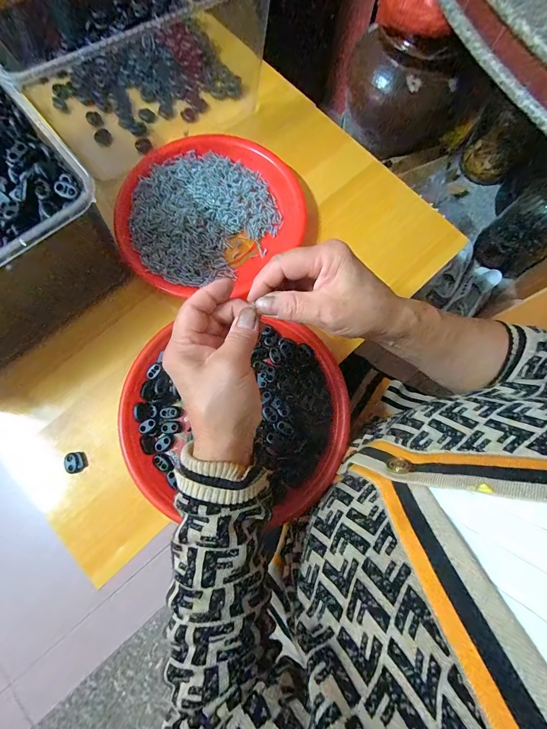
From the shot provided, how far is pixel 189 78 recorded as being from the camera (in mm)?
458

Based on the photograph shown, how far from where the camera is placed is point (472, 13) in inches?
17.23

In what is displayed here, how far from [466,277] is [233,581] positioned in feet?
3.015

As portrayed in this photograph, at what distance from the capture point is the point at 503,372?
298mm

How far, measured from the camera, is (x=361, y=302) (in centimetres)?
22.6

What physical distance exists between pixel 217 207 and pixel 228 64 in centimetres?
24.9

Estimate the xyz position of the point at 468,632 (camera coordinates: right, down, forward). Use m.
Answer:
(0.085, 0.117, 0.138)

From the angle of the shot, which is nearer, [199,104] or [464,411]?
[464,411]

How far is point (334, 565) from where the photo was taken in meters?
0.208

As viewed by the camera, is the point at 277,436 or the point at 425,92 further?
the point at 425,92

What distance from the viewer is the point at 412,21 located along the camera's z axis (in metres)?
0.661

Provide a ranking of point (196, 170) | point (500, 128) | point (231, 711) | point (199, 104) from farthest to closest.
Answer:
point (500, 128)
point (199, 104)
point (196, 170)
point (231, 711)

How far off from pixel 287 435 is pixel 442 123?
99.5 centimetres

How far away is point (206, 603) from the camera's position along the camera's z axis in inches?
8.35

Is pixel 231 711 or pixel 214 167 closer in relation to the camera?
pixel 231 711

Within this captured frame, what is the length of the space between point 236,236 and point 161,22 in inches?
14.48

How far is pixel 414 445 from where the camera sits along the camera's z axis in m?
0.235

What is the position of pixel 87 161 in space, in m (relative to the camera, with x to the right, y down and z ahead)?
(-0.244, -0.266, 0.416)

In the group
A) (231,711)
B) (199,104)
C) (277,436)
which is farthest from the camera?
(199,104)

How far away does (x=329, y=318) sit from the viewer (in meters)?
0.228

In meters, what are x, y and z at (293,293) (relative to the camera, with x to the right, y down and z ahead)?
(0.015, -0.052, 0.234)

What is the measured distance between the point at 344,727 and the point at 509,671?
0.076 m

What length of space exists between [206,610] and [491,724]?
160 millimetres
